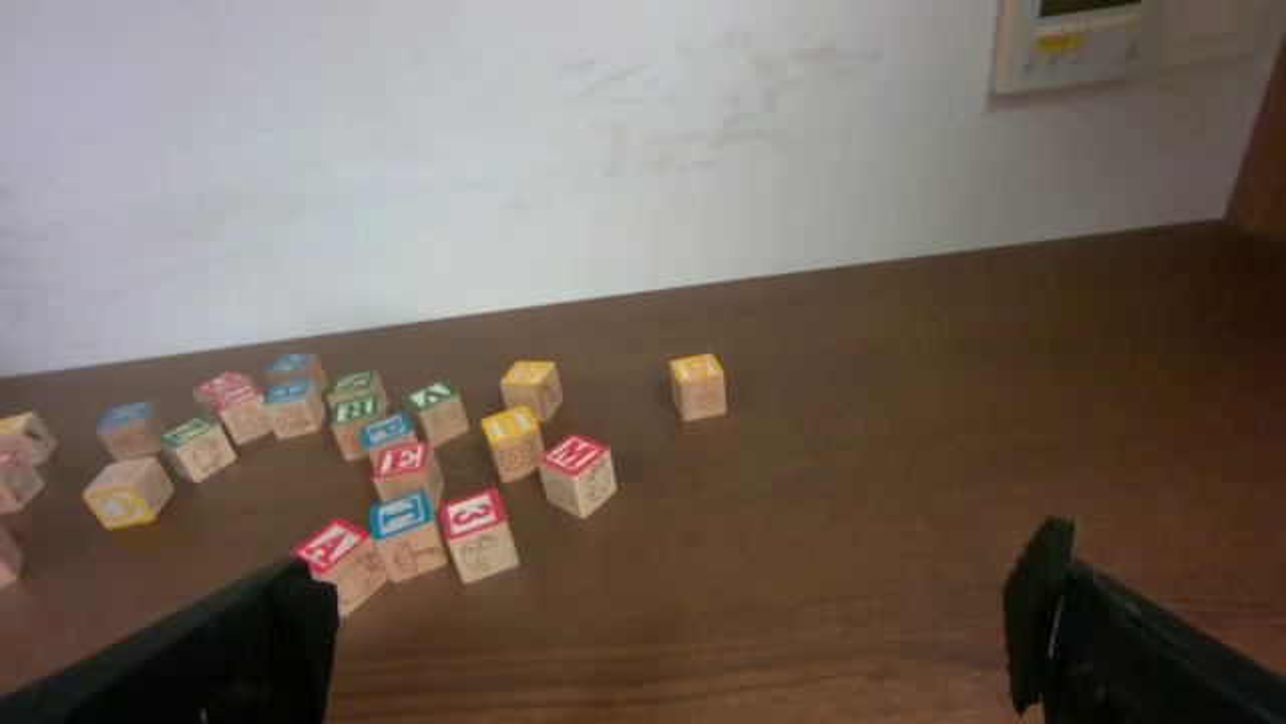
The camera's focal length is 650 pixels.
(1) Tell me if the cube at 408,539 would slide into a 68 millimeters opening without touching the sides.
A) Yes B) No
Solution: A
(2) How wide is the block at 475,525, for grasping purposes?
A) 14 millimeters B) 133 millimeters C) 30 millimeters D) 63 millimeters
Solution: C
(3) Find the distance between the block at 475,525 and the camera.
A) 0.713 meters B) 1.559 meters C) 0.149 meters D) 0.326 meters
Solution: D
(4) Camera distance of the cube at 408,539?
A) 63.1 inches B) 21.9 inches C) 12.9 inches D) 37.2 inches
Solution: C
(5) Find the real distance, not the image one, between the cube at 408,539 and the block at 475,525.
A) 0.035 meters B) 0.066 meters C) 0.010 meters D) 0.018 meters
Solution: A
